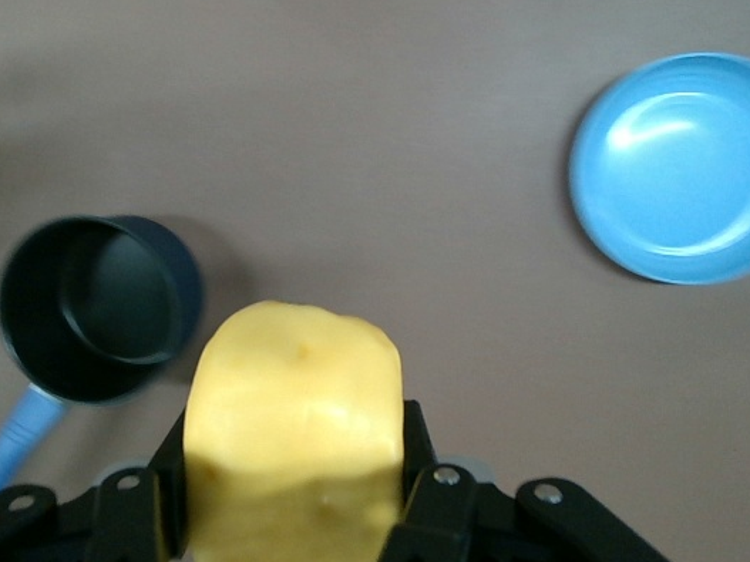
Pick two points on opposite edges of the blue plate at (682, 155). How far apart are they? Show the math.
True size ≈ 19.6 cm
Opposite edges: (680, 56), (680, 282)
Size in pixels = 282 - 56 = 226 px
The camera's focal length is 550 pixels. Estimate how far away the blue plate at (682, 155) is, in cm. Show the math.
Distance from the camera = focal length * true size / size in pixels = 550 * 19.6 / 226 = 47.7 cm
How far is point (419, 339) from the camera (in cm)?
52.8
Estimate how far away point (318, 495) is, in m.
0.12
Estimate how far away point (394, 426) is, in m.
0.13
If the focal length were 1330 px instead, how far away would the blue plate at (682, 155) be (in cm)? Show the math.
Distance from the camera = focal length * true size / size in pixels = 1330 * 19.6 / 226 = 115.3 cm
